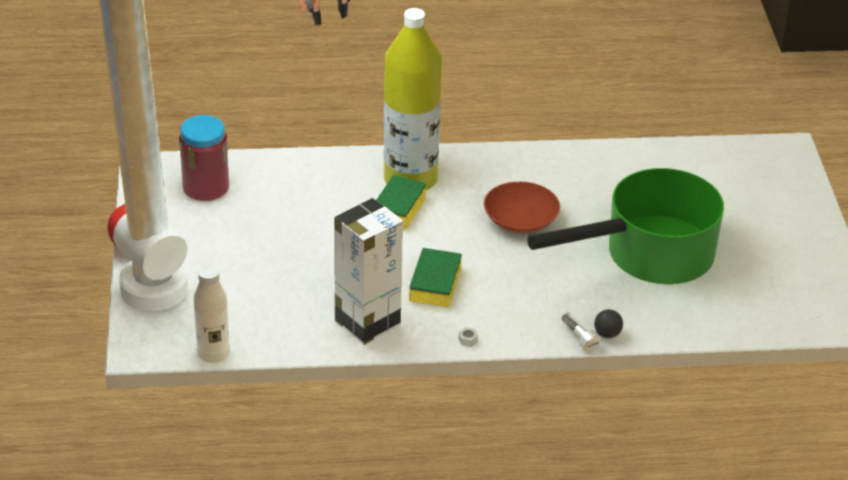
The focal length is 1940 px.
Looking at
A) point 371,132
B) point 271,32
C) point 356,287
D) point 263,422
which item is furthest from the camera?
point 271,32

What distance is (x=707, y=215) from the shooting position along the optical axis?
3.02 m

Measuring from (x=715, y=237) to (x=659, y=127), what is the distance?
6.106 ft

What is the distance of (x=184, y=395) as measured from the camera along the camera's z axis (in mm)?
4006

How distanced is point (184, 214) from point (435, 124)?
1.374 feet

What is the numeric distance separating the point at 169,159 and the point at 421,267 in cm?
50.8

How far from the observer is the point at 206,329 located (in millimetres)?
2749

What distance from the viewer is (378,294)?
9.138ft

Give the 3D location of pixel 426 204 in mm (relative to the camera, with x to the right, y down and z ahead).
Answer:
(4, -56, 3084)

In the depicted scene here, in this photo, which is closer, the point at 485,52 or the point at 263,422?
the point at 263,422

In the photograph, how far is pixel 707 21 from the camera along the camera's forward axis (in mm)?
5147

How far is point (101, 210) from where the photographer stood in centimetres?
447.0

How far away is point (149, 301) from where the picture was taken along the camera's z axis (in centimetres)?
285.3

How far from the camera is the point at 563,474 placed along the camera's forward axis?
385.7cm

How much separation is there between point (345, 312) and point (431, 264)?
172 millimetres

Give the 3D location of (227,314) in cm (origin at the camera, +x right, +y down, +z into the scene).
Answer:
(-27.9, 10.6, 275.7)

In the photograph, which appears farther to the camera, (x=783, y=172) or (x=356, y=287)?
(x=783, y=172)
